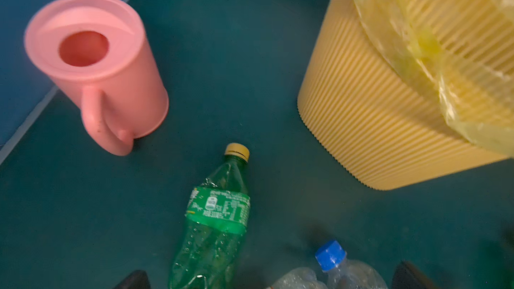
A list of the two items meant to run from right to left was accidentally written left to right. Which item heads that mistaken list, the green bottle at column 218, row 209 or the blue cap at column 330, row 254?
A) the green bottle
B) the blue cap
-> A) the green bottle
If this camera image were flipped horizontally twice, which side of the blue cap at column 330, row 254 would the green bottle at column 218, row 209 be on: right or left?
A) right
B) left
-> B) left
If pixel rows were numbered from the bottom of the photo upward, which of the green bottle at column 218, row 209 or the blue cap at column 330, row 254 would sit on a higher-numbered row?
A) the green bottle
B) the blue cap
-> A) the green bottle
